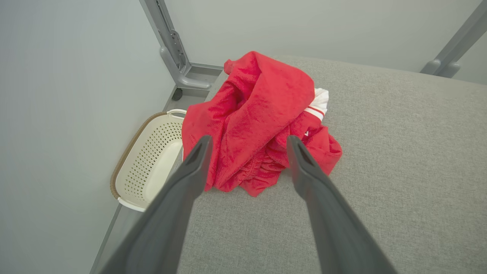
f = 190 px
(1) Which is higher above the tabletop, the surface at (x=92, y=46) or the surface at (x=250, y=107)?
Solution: surface at (x=250, y=107)
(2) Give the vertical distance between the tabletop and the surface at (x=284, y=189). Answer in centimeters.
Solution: 0.0
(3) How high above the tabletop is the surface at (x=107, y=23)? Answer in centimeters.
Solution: 6.8
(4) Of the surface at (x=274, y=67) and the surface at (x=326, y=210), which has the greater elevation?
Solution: surface at (x=326, y=210)
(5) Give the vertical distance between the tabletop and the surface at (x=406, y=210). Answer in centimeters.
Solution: 0.0
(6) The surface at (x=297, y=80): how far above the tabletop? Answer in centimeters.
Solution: 12.1
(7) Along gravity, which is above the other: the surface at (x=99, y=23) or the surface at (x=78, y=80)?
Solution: surface at (x=99, y=23)
